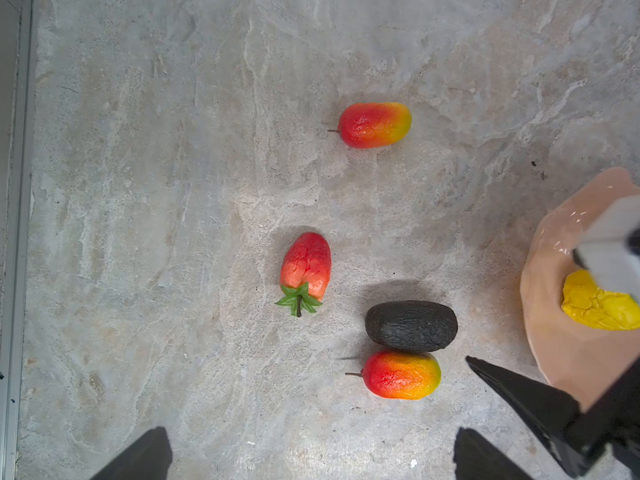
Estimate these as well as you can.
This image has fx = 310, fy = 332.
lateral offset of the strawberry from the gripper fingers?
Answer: For the strawberry: 0.5 cm left.
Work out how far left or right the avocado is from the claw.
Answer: It's 9.9 cm right.
